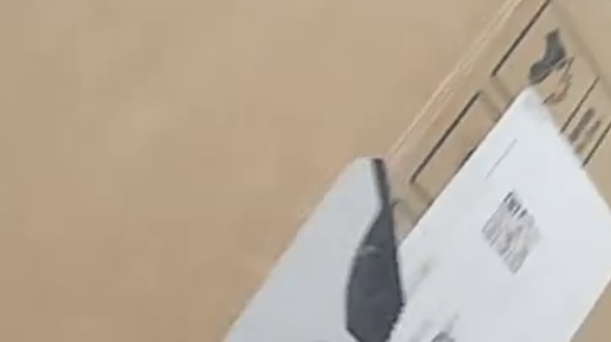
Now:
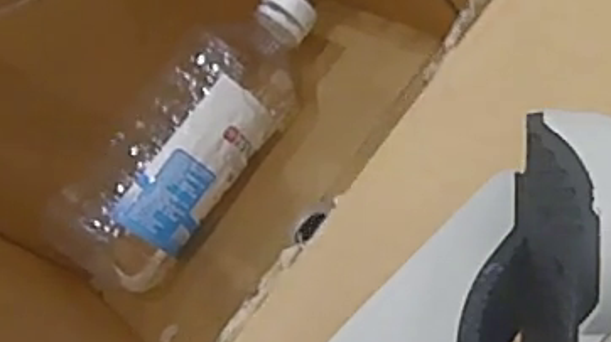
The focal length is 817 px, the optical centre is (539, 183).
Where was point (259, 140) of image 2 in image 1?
hidden
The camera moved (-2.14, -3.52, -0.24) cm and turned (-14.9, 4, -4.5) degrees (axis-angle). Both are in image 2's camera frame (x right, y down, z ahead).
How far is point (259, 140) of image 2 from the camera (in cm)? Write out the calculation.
Match in image 1: hidden, so can't triangulate
Depth by eye ≈ 44.1 cm
